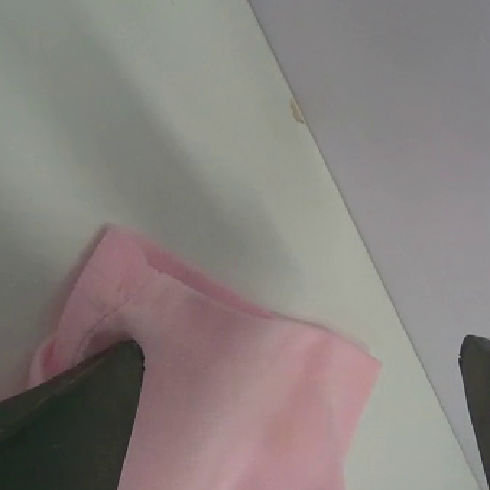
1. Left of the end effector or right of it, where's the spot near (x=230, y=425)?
Left
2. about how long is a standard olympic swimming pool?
an olympic swimming pool is 50 metres long.
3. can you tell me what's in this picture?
a piece of pink fabric lies on a pale surface, with dark gripper fingers showing at the bottom left and right edges.
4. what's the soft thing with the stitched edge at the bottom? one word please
cloth
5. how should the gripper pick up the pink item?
gently pinch a fold and lift
